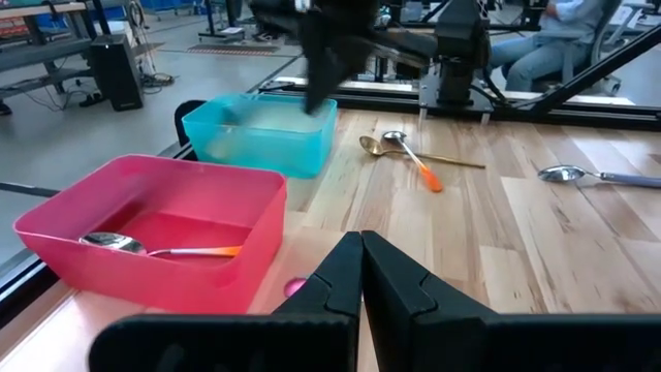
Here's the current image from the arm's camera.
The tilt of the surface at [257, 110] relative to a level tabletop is 66°.
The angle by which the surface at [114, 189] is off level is 89°.
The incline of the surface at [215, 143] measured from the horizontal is 88°.
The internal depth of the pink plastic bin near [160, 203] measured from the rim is 6 centimetres.
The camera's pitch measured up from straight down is 57°.
